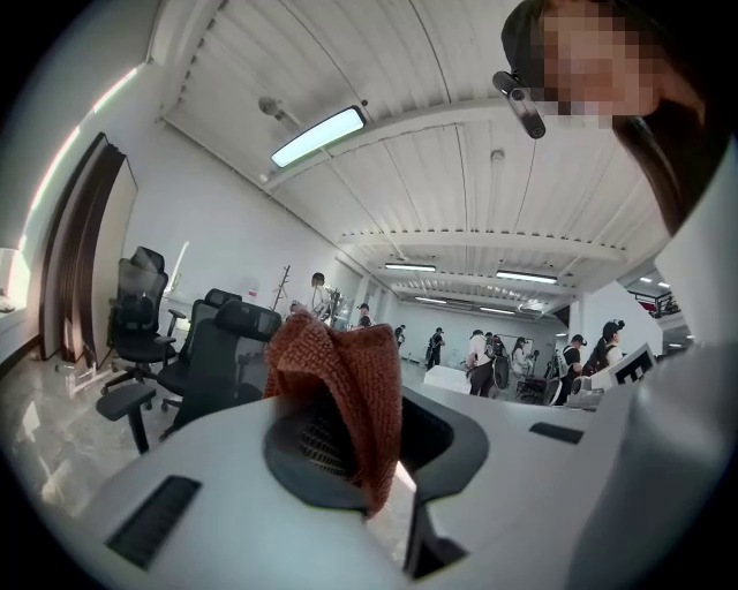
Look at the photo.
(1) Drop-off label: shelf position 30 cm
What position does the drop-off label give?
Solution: The label gives a shelf position of 30 cm.
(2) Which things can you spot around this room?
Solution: Cloth, office chairs, ceiling lights, curtain, people
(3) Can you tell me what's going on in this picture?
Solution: A wide, round view shows a reddish-brown cloth at a dark gripper in a bright white room, with black office chairs to the left and several people in the background.
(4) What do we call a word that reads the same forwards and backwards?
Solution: It is called a palindrome.
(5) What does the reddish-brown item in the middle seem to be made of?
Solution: Terry-like fabric
(6) How much distance separates the camera from the chair seen at (220,352)?
Solution: approximately 0.68 meters
(7) How far does the surface at (516,255) sit from the surface at (453,156)?
Solution: approximately 2.35 meters
(8) Please tell me the depth of the surface at (516,255) as seen from the camera.
Solution: approximately 2.68 meters
